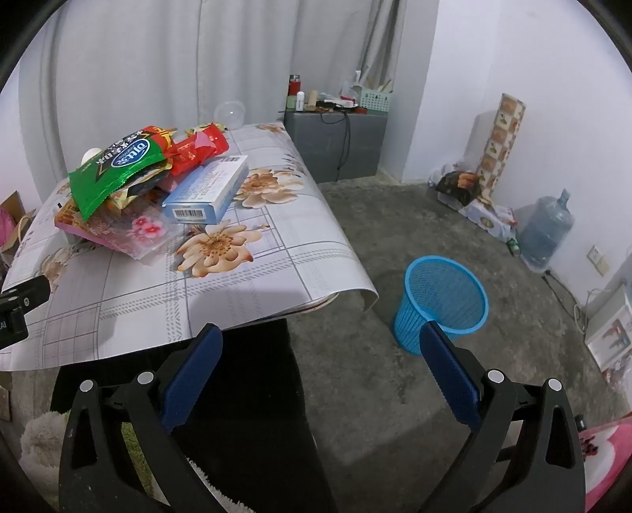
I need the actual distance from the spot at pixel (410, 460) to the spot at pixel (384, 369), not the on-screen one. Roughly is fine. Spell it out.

Eleven inches

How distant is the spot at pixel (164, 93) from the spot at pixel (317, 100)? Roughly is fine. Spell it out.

Thirty-three inches

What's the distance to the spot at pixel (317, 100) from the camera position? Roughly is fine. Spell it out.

Forty-five inches

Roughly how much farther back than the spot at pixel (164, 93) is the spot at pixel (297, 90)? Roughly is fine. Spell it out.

Fourteen inches

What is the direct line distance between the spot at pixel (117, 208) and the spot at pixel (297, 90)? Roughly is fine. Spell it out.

Fifty-one inches

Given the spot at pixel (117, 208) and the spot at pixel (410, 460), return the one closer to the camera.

The spot at pixel (117, 208)

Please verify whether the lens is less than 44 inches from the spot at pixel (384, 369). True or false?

True

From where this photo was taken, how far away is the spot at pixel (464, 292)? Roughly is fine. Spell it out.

Twenty-four inches

